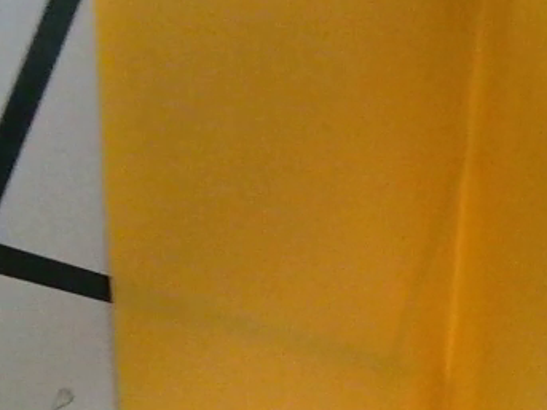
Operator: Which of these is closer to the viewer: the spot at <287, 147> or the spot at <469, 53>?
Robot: The spot at <287, 147>.
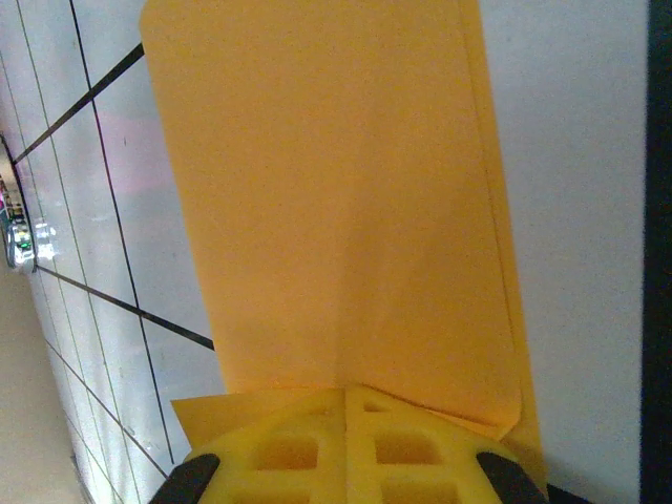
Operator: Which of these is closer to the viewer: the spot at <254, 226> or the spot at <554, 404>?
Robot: The spot at <554, 404>.
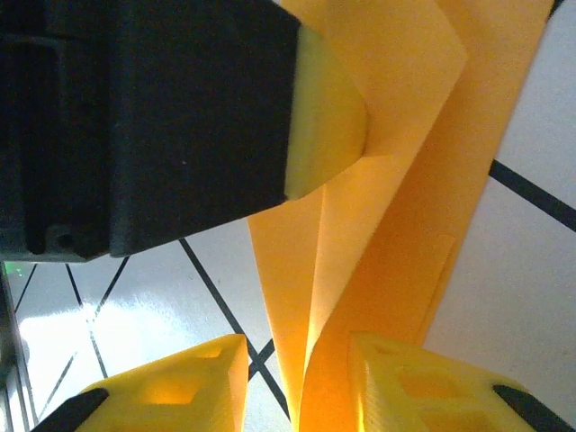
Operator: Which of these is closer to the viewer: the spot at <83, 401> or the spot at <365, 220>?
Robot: The spot at <83, 401>.
